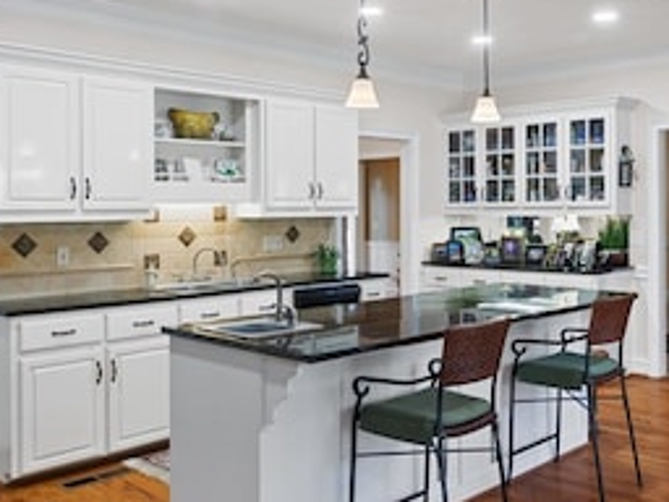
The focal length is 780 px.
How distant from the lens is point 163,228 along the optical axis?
5421 millimetres

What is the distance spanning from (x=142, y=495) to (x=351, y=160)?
2959 mm

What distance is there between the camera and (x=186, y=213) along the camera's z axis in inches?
218

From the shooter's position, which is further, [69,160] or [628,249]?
[628,249]

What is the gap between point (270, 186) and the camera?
560cm

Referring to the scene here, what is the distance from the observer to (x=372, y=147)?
7639 mm

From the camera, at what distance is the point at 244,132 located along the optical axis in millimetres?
5666

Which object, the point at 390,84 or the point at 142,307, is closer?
the point at 142,307

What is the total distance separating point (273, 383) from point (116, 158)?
2.39 m

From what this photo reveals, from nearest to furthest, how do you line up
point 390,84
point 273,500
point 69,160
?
1. point 273,500
2. point 69,160
3. point 390,84

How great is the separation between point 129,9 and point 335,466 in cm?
323

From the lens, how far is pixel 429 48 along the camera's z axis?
20.1 ft

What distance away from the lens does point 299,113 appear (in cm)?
574

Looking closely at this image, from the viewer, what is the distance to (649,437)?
4678 mm

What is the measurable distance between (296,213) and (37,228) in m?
1.76

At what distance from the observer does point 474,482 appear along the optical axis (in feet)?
12.9

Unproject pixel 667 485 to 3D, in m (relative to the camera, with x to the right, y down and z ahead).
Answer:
(1.70, 1.18, 3.93)

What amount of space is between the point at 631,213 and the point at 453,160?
1.76 meters

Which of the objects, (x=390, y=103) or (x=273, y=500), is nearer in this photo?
(x=273, y=500)

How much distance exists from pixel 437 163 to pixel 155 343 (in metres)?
3.49

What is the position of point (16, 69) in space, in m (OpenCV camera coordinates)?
(-1.70, -1.00, 4.40)

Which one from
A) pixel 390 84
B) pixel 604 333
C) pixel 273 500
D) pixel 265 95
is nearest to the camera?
pixel 273 500

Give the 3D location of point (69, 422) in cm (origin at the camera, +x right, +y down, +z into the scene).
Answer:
(-138, 89, 443)
